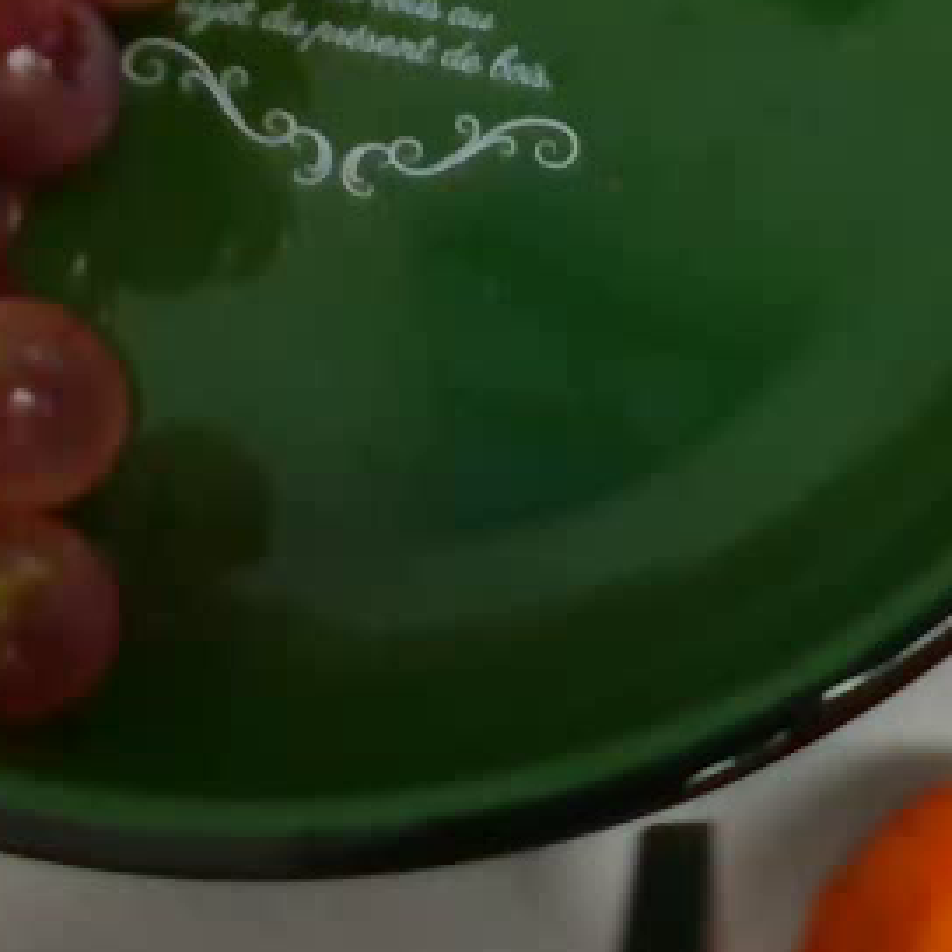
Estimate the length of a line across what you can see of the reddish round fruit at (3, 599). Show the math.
True size ≈ 2.0 cm
Edges: (3, 516), (3, 722)
Size in pixels = 722 - 516 = 206 px
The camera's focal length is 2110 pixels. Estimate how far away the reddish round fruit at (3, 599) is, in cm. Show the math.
Depth = focal length × true size / size in pixels = 2110 × 2.0 / 206 = 20.5 cm
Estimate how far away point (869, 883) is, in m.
0.22
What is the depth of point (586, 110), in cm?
24.2
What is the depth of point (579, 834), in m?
0.21
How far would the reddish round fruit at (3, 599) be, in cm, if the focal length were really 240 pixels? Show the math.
Depth = focal length × true size / size in pixels = 240 × 2.0 / 206 = 2.3 cm
